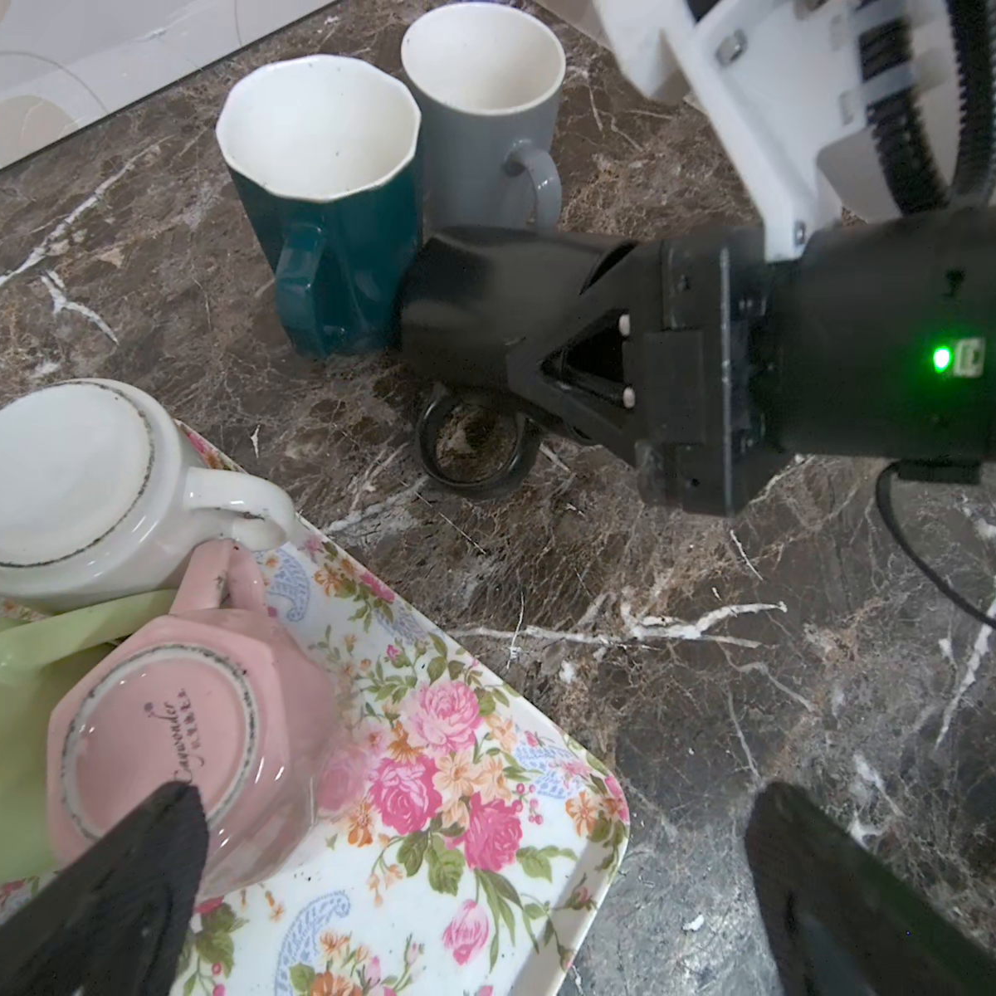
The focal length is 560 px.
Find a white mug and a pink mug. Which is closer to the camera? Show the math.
White mug: at (81, 503), depth ≈ 19.4 cm
Pink mug: at (203, 707), depth ≈ 14.6 cm
Compare the depths: 14.6 < 19.4
Answer: pink mug
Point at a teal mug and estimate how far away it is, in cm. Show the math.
Location: (319, 122)
Edges: (244, 207), (421, 205)
Size in the image = √((421 - 244)² + (207 - 205)²) = 177 px
Actual size ≈ 7.3 cm
Depth = focal length · actual size / size in the image = 560 · 7.3 / 177 = 23.1 cm
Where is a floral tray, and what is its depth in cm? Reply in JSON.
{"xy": [441, 886], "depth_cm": 22.7}
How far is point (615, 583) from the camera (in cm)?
28.2
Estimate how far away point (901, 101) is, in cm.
13.0
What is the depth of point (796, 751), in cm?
25.7
